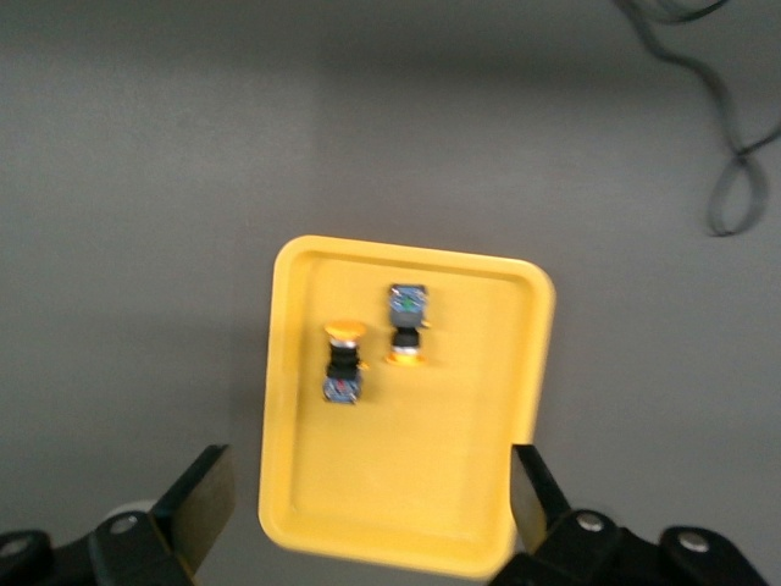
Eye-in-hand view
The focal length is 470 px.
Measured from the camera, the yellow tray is 0.513 m away.
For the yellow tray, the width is 0.271 m.
